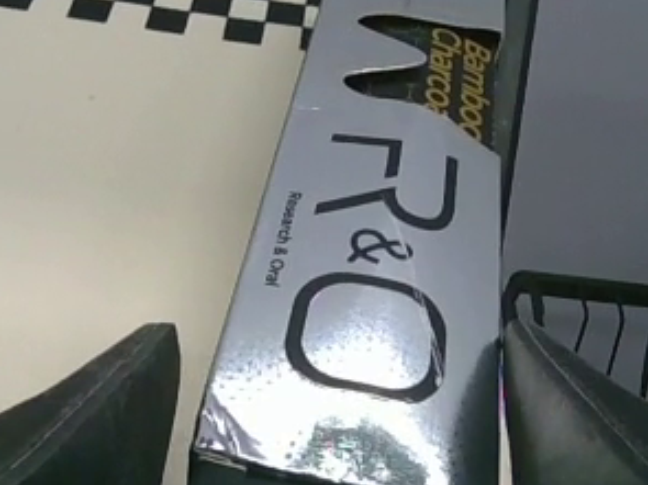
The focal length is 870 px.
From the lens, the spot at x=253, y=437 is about 126 mm away.
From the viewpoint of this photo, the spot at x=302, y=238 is 157 mm away.
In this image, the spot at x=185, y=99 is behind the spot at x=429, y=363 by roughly 107 mm.
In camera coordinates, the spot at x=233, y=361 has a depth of 136 mm.
